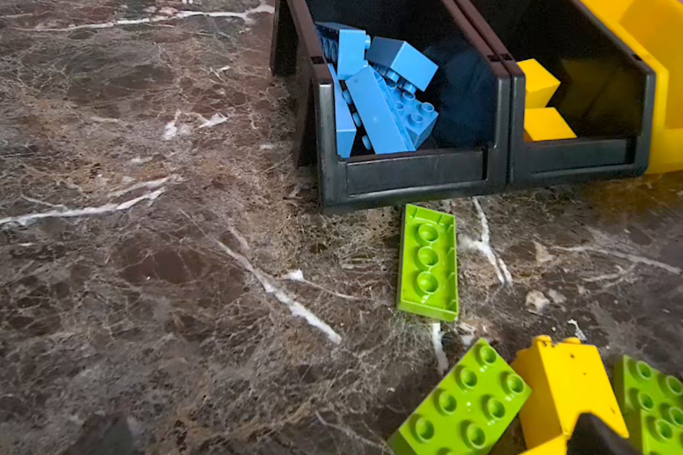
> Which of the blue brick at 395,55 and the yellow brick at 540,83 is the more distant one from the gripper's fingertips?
yellow brick
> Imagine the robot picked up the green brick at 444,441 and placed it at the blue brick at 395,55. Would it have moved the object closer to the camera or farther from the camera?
farther
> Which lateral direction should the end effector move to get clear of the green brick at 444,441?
left
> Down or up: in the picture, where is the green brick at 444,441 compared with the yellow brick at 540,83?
down
